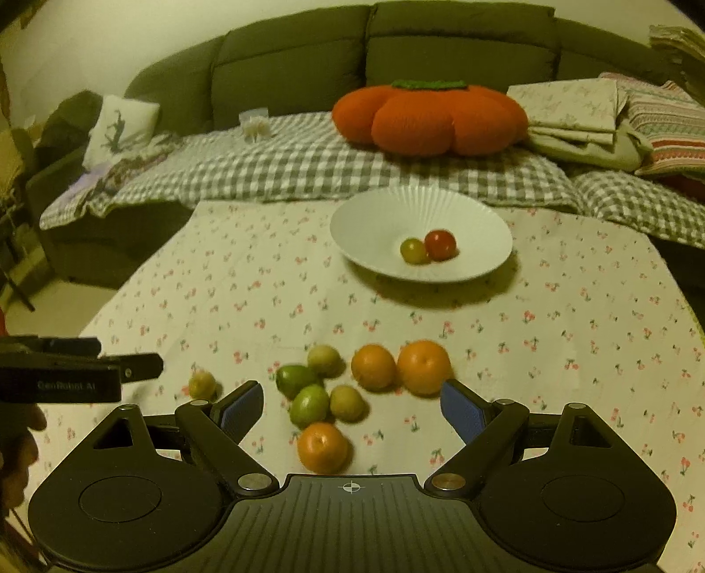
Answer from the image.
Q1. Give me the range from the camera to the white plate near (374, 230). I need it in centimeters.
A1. ~40.5 cm

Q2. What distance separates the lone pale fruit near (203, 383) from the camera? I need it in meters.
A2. ~0.252 m

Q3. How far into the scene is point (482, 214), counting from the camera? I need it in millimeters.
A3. ~392 mm

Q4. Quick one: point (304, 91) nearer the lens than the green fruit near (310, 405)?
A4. nope

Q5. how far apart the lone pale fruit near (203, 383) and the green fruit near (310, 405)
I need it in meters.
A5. ~0.102 m

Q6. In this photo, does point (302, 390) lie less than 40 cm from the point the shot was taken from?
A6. yep

